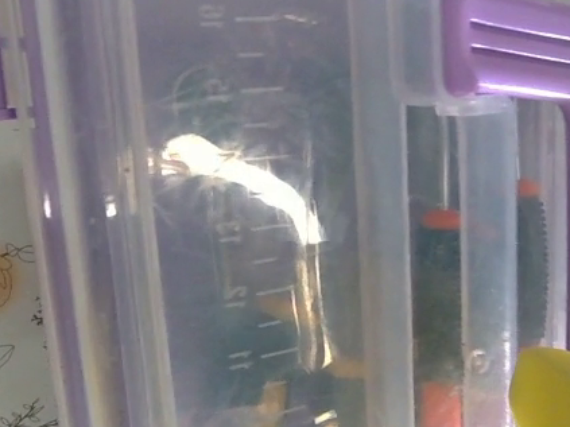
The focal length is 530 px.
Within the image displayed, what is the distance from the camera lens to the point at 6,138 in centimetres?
17.3

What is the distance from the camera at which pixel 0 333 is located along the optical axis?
0.598ft

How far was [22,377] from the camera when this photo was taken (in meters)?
0.19

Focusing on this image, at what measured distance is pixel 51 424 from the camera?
0.638 feet

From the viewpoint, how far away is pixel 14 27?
0.550 ft

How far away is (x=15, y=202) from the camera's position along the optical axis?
177mm

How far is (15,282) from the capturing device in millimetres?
182

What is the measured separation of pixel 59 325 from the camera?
188mm

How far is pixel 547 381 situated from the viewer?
8.8cm
